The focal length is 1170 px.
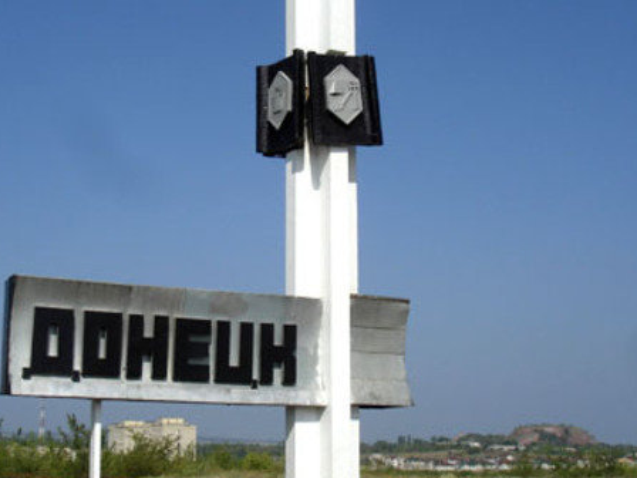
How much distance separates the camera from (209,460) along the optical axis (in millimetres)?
39970

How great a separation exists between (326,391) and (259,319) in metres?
1.78

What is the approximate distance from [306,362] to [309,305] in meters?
1.03

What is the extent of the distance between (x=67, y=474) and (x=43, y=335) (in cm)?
1844

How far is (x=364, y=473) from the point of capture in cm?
3651

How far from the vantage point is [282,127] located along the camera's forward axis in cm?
2198

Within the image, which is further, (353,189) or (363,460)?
(363,460)

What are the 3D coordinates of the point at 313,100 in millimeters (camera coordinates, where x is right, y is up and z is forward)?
(-91, 2540, 21437)

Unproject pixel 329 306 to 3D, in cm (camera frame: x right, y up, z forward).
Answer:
(19, -122, 2116)

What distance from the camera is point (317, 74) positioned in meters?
21.6

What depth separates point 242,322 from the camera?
818 inches

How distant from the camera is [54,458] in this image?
3668 cm

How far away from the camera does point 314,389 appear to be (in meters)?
21.0

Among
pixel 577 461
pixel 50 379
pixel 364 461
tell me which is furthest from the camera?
pixel 364 461

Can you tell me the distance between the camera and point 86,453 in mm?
36783

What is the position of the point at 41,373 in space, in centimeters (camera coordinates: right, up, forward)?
(-447, -217, 1887)

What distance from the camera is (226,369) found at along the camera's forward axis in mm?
20487

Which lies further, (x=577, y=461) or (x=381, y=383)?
(x=577, y=461)

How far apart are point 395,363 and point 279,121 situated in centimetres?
505

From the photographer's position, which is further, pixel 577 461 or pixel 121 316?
pixel 577 461

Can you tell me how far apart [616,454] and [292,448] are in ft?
60.7

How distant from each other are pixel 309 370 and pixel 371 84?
5513 mm

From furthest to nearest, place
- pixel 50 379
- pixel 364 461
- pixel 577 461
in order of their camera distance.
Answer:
pixel 364 461 → pixel 577 461 → pixel 50 379
